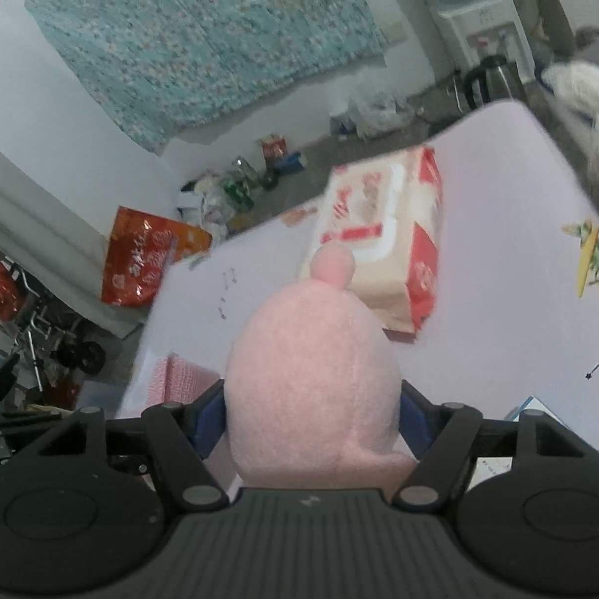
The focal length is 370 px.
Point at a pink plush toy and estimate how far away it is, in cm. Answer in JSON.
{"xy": [313, 385], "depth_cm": 10.6}
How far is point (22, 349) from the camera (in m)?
1.534
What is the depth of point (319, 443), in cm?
10.4
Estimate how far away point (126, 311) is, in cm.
143.8
